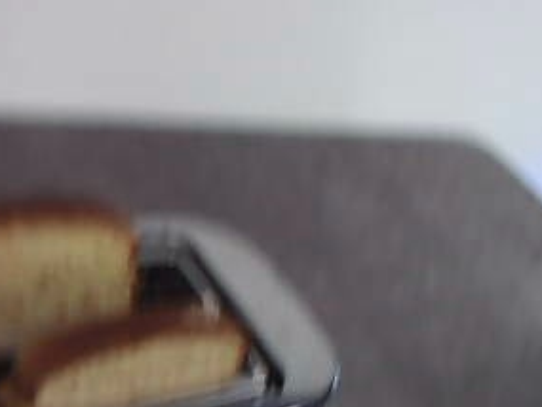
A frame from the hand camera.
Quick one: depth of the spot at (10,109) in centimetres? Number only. 87.2
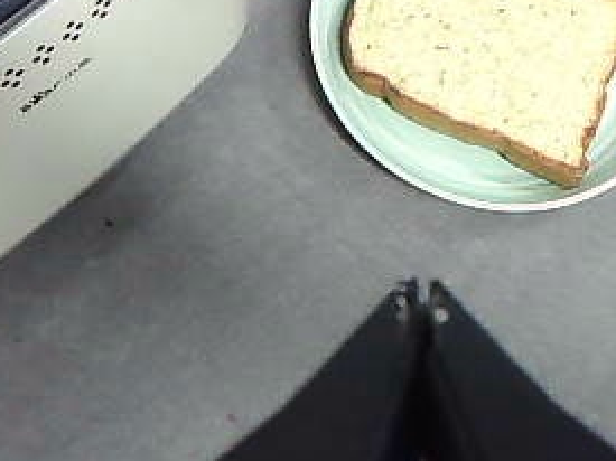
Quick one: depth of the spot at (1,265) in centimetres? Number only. 50.4
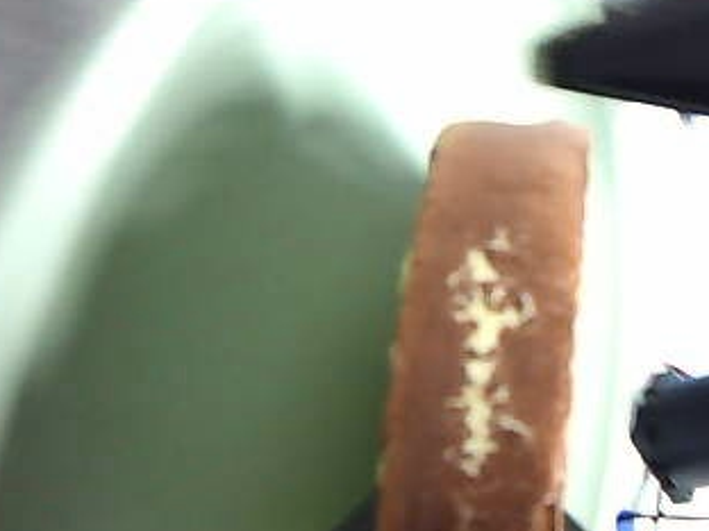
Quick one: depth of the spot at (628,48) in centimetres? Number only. 20.8
